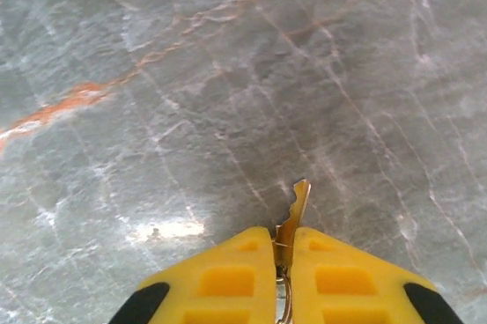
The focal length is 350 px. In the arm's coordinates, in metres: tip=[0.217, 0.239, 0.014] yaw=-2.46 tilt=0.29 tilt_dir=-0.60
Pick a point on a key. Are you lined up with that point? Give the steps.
Key: at (298, 209)
Going straight down, the gripper lands at: (287, 242)
Gap right in the image ≈ 0.003 m
Gap up in the image ≈ 0.010 m
Image right, in the arm's axes = (cos(yaw), sin(yaw)) = (cos(-2.46), sin(-2.46)) = (-0.777, -0.630)
Image up, in the arm's axes = (-sin(yaw), cos(yaw)) = (0.630, -0.777)
Move = gap right × image right + gap up × image up = 0.003 × (-0.777, -0.630) + 0.010 × (0.630, -0.777) = (0.004, -0.010) m
Target = tip + move = (0.217, 0.239) + (0.004, -0.010) = (0.221, 0.229) m
Distance to move = √(0.004² + (-0.010)²) = 0.011 m
Lined up (within 0.02 m)? 0.011 < 0.02, so yes
